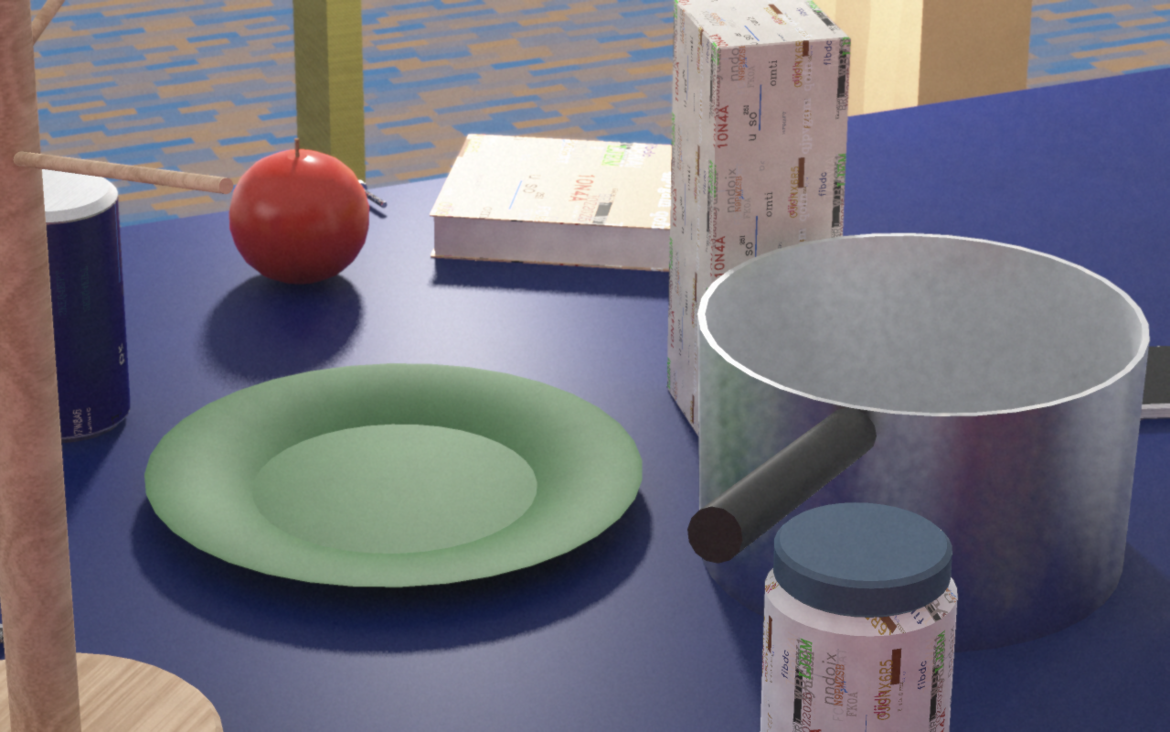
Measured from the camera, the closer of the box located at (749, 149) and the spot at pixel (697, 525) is the spot at pixel (697, 525).
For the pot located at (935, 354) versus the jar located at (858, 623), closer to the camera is the jar.
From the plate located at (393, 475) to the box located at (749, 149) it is 23 cm.
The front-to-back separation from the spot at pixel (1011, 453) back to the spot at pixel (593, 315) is 36 cm.
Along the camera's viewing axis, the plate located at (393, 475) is 152 cm out.
